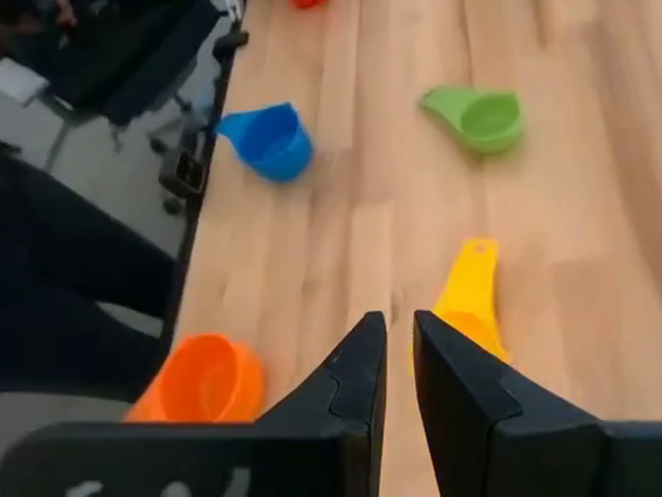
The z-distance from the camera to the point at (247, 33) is 26.7 inches.
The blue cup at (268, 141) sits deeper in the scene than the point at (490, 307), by 7.9 inches.
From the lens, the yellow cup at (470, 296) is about 13.6 inches away.
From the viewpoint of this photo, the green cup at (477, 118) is 17.0 inches away.
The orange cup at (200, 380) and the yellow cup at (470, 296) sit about 10.3 inches from each other.
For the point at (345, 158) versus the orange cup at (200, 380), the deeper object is the point at (345, 158).
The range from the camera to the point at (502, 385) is 2.6 inches.
